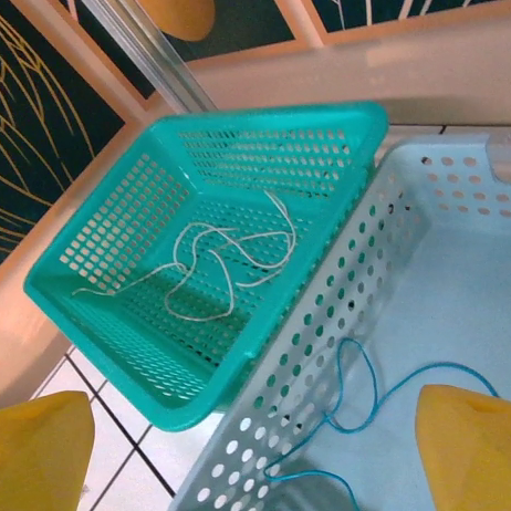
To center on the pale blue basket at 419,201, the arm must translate right.
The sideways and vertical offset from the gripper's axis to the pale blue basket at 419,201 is 0.132 metres right and 0.042 metres down.
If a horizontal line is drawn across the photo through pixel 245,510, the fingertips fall above it.
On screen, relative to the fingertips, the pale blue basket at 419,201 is higher.
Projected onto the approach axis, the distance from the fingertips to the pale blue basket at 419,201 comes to 0.245 metres.
